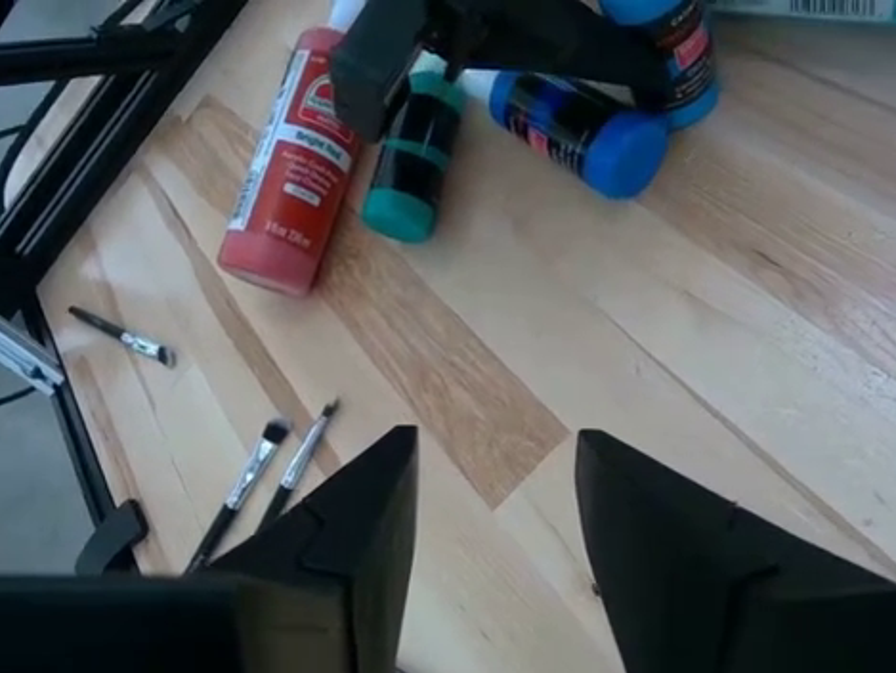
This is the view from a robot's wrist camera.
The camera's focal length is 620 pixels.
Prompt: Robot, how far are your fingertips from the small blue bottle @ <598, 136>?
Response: 0.173 meters.

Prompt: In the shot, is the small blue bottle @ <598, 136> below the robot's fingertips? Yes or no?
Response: No.

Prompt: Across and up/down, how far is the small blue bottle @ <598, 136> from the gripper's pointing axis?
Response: 0.051 meters right and 0.048 meters up.

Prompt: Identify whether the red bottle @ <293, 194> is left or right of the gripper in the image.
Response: Left.

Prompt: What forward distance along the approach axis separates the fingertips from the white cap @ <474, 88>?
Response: 0.239 meters.

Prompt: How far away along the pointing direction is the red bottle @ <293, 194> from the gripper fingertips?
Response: 0.220 meters.

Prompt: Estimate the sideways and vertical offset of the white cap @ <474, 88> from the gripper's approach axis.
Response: 0.006 meters right and 0.068 meters up.

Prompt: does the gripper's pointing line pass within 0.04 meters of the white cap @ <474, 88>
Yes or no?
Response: No.

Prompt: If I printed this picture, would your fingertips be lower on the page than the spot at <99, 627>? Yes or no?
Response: No.

